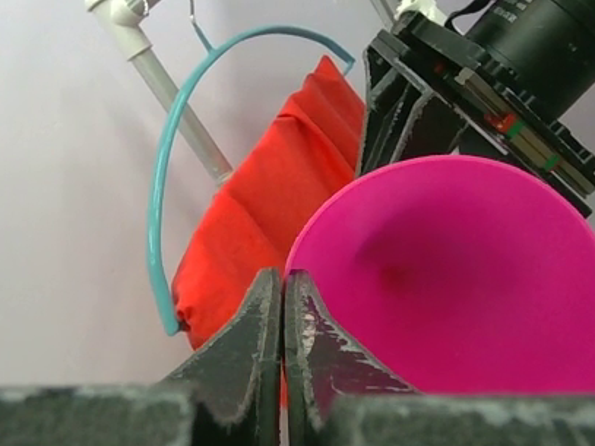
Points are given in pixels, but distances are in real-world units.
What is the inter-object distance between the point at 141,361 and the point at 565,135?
449 mm

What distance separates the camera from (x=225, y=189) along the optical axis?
1.406 ft

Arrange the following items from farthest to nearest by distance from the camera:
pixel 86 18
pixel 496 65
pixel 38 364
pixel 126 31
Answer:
pixel 86 18
pixel 38 364
pixel 126 31
pixel 496 65

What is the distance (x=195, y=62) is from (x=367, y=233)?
49.6cm

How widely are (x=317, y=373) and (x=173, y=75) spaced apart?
1.807 feet

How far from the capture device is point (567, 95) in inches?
9.18

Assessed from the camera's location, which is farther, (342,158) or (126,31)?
(342,158)

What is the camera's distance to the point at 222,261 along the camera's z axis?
1.277ft

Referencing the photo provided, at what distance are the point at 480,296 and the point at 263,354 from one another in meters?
0.092

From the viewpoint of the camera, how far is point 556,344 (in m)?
0.146

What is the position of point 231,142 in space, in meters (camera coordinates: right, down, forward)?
(-0.072, -0.088, 0.619)

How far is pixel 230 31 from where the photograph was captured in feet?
2.120

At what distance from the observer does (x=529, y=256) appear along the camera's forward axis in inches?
5.88

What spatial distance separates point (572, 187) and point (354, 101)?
1.274 feet

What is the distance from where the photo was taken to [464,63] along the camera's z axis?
0.725 ft

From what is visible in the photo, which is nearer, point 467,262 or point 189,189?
point 467,262

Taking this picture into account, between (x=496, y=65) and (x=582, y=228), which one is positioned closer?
(x=582, y=228)

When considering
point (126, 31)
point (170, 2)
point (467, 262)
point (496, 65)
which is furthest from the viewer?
point (170, 2)

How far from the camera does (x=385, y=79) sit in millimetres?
265

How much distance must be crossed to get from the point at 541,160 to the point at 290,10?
1.767 feet

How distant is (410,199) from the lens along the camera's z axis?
148 millimetres

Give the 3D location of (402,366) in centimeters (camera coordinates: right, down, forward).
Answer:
(3.1, 4.2, 17.0)

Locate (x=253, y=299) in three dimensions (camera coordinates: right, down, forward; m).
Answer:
(-0.009, 0.016, 0.120)
